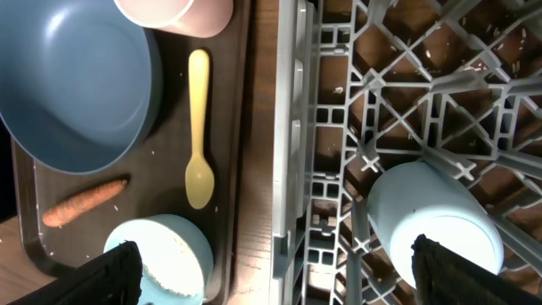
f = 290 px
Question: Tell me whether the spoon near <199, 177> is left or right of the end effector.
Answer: left

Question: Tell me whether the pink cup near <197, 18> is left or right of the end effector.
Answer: left

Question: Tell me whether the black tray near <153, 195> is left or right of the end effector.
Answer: left

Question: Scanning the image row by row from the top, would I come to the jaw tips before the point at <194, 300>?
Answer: yes

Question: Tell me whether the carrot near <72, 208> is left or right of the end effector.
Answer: left

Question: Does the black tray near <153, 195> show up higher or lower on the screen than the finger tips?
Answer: higher

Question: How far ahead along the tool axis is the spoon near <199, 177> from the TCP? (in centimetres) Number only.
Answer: 19.5

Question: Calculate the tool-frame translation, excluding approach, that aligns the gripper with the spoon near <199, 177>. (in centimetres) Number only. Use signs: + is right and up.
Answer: -7.6, -7.2

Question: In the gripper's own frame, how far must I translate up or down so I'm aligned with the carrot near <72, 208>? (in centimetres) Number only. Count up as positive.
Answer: -12.1

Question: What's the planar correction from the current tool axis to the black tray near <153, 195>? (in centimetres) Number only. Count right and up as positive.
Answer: -13.5, -10.4

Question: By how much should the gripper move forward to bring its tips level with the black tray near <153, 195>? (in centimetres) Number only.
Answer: 21.0

